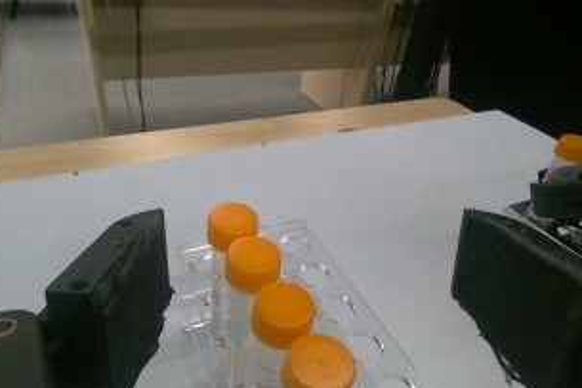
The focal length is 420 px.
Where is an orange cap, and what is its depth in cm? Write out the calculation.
Location: (317, 373)
Opposite edges: (285, 361), (349, 385)
Size in pixels = sqrt((349 - 285)^2 + (385 - 361)^2) = 68 px
Actual size: about 1.9 cm
Distance = focal length * actual size / size in pixels = 420 * 1.9 / 68 = 11.7 cm
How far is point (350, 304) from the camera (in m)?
0.210
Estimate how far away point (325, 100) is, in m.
2.133
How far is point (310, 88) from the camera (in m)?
2.315
